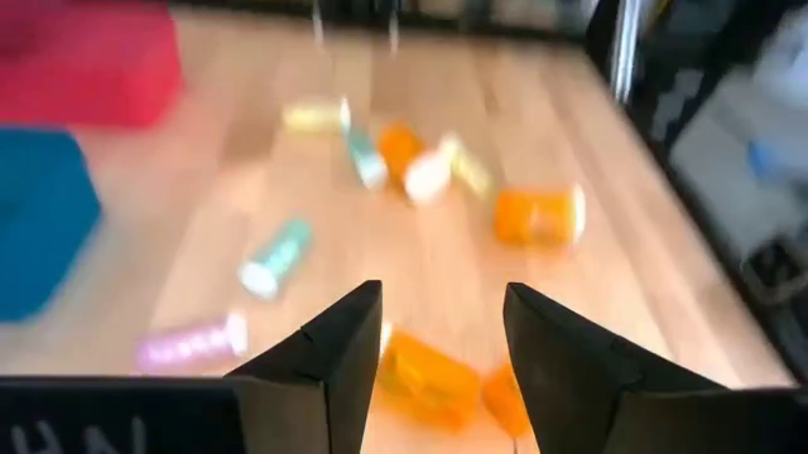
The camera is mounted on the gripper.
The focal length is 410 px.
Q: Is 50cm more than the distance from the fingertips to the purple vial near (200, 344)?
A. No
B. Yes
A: B
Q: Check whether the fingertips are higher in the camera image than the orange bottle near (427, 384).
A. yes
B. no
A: A
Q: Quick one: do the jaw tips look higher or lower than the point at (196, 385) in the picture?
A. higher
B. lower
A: A
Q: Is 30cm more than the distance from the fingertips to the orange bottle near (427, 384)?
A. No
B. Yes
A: B
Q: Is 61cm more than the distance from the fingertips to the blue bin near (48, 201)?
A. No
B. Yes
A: B
